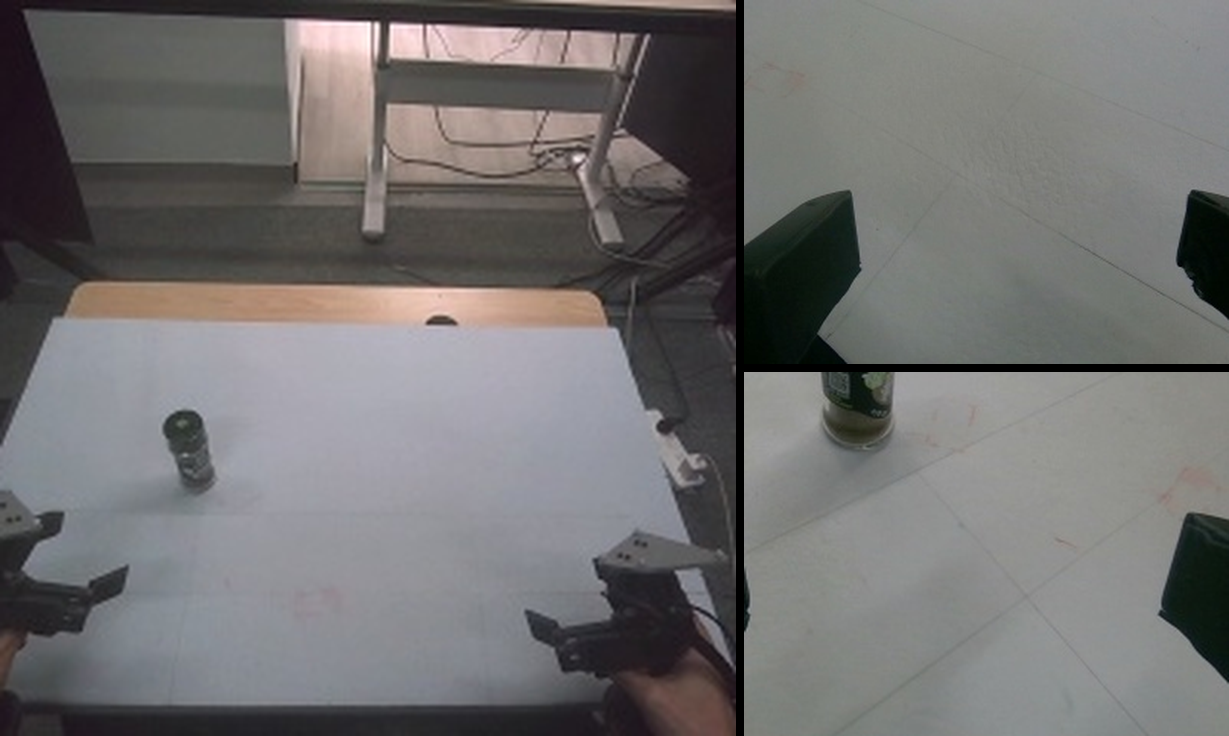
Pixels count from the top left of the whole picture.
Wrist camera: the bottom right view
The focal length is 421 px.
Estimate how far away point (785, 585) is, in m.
0.189
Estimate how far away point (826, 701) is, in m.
0.166
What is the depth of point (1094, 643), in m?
0.195
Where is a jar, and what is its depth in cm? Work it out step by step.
Pixel: (856, 390)
Edges: (824, 390), (893, 390)
Size in the image = 893 − 824 = 69 px
Real size ≈ 3.4 cm
Depth = focal length × real size ÷ size in the image = 421 × 3.4 ÷ 69 = 20.7 cm
